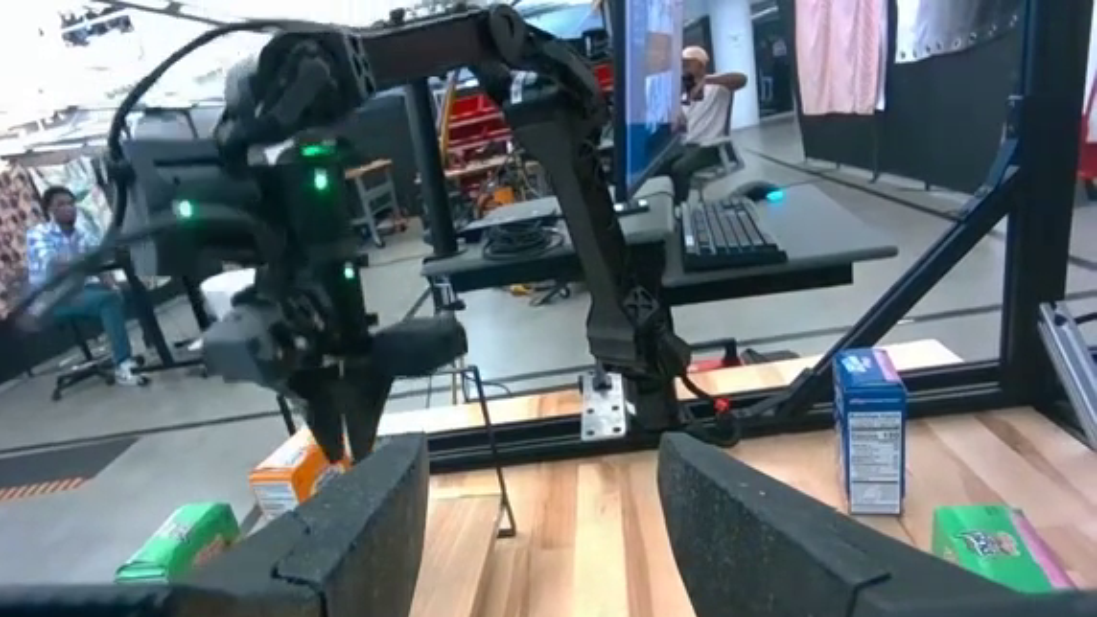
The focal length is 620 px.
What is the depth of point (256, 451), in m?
2.948
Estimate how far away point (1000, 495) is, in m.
0.510
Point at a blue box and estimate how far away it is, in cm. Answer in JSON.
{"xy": [869, 389], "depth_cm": 48.2}
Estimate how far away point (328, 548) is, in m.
0.065
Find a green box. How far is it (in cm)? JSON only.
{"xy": [200, 529], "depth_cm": 41.7}
